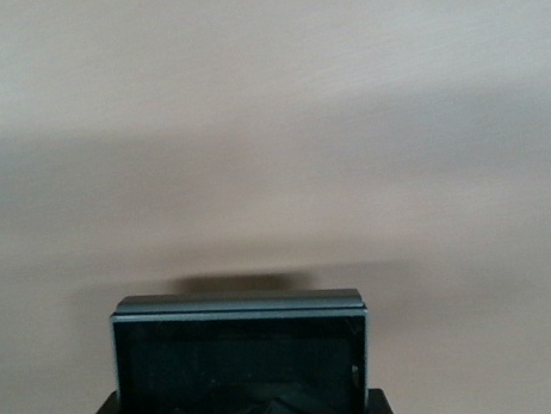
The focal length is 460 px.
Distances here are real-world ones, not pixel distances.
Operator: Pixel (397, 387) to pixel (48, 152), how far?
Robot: 15.1 centimetres
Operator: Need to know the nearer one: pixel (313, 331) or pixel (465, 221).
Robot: pixel (313, 331)
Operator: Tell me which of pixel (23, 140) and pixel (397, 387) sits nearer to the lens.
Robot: pixel (23, 140)
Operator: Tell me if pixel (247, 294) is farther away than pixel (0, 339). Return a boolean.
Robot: false
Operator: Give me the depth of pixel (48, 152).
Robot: 14.5 centimetres
